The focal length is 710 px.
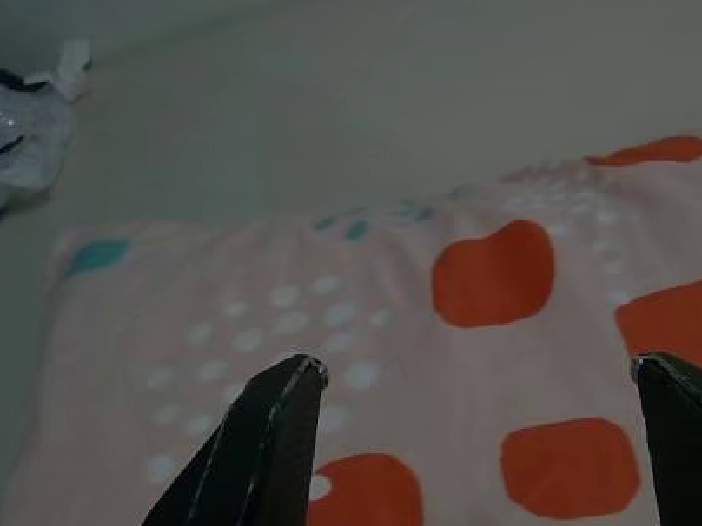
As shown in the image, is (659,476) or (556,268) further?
(556,268)

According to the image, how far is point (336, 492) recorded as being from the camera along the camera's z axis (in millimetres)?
272

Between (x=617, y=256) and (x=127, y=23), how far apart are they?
0.80 metres

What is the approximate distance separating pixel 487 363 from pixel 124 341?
18.9 cm

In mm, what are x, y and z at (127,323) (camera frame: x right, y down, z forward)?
(-114, 32, 378)

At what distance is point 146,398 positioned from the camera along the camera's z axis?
1.105 feet

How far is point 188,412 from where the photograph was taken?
12.69 inches

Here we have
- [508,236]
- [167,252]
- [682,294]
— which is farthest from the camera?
[167,252]

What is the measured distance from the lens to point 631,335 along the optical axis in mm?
265

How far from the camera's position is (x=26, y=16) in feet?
3.03

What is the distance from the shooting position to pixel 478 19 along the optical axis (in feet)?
2.56

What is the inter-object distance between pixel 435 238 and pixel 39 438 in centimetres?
21.0

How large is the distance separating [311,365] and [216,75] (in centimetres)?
78.4

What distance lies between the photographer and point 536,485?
0.799 ft

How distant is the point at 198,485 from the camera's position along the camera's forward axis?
0.257 ft

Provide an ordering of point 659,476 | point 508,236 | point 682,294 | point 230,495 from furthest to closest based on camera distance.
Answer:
point 508,236 → point 682,294 → point 659,476 → point 230,495

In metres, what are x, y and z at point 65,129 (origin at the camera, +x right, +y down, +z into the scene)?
(-0.326, -0.152, 0.865)

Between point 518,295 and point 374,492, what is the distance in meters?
0.10

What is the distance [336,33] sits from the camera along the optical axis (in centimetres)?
83.2

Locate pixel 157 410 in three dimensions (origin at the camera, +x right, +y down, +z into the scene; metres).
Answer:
(-0.087, 0.067, 0.330)

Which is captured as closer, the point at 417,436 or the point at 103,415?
the point at 417,436

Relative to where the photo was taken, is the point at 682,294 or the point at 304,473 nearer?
the point at 304,473

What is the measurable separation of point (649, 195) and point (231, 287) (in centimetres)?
21.1
